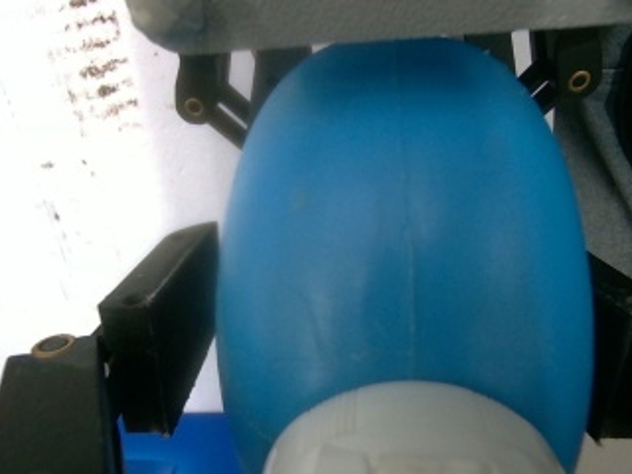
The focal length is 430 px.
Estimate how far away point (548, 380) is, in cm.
6.1
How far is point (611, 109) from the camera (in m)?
0.309
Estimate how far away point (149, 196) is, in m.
0.257
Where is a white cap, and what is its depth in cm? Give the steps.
Position in the image: (397, 427)
Edge pixels: (287, 427), (532, 427)
Size in pixels = 532 − 287 = 245 px
True size ≈ 3.2 cm
Depth = focal length × true size ÷ size in pixels = 430 × 3.2 ÷ 245 = 5.6 cm
